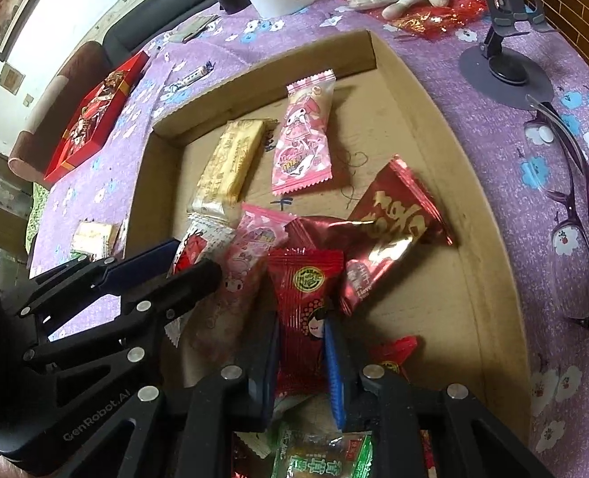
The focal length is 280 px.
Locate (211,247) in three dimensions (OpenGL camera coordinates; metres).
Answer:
(-0.045, -0.004, -0.146)

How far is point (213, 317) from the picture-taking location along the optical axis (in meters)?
0.143

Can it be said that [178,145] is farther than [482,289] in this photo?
Yes

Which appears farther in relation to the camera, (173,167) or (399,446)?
(173,167)

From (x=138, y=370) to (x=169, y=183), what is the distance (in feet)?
0.606

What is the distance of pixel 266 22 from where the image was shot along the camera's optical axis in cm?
27.2

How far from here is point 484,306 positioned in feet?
0.325

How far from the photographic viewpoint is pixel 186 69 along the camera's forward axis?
0.315 meters

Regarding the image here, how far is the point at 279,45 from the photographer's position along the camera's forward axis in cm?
24.0

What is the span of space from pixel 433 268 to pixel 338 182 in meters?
0.073

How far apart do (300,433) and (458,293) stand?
0.105m

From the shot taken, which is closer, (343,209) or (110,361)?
(110,361)

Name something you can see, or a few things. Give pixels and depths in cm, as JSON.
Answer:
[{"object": "glossy red foil bag", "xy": [393, 223], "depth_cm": 11.4}, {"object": "red packet", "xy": [303, 303], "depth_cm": 11.4}]

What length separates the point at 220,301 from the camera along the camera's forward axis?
0.470 ft

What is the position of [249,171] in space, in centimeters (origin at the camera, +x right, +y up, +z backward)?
(-3.2, 4.8, -18.9)

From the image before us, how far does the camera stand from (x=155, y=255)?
0.147 m

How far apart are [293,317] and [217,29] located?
0.453 m

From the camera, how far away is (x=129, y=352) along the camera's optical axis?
0.079 m
